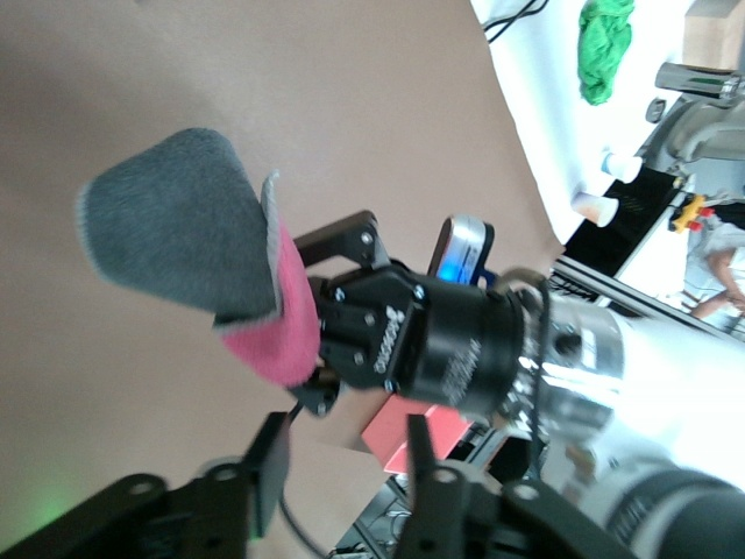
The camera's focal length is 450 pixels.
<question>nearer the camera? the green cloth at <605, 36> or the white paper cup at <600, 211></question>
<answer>Going with the green cloth.</answer>
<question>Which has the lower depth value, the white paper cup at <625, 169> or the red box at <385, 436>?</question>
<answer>The red box is closer to the camera.</answer>
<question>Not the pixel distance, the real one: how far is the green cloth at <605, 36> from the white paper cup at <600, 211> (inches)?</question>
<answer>Approximately 16 inches.</answer>
